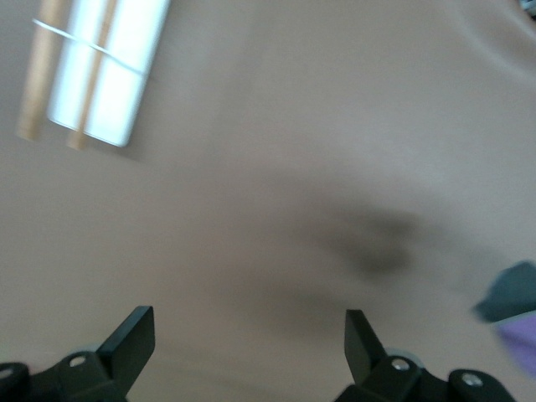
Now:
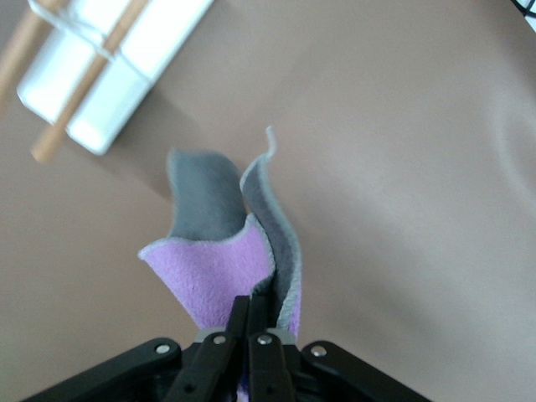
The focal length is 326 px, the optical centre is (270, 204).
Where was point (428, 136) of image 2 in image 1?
[390, 44]
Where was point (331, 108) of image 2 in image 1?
[295, 47]
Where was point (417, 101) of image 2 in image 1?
[369, 16]
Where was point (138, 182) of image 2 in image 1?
[158, 161]
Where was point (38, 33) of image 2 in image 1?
[49, 44]
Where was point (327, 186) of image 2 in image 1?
[315, 117]
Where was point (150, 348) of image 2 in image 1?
on the gripper
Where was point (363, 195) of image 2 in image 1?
[350, 115]
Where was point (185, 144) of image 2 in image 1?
[186, 117]
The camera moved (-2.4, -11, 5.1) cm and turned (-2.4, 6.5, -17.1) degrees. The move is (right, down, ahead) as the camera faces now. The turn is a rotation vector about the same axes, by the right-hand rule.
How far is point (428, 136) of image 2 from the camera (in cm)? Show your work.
In image 1: (390, 44)
Lens distortion: small
Without the rotation = (390, 44) rotated by (2.4, -6.5, 17.1) degrees = (394, 70)
Parallax in y = 70 - 136 = -66 px
Pixels from centre = 70 - 204 = -134 px
Depth = (focal length * move down - pixels from centre * move ahead) / parallax = (326 * (-11) - (-134) * 5.1) / (-66) = (-3586 - (-683.4)) / (-66) = -2902.6 / (-66) = 44.0 cm
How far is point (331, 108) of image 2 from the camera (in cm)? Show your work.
In image 1: (295, 47)
Lens distortion: small
Without the rotation = (295, 47) rotated by (2.4, -6.5, 17.1) degrees = (306, 41)
Parallax in y = 41 - 108 = -67 px
Pixels from centre = 41 - 204 = -163 px
Depth = (focal length * move down - pixels from centre * move ahead) / parallax = (326 * (-11) - (-163) * 5.1) / (-67) = (-3586 - (-831.3)) / (-67) = -2754.7 / (-67) = 41.1 cm
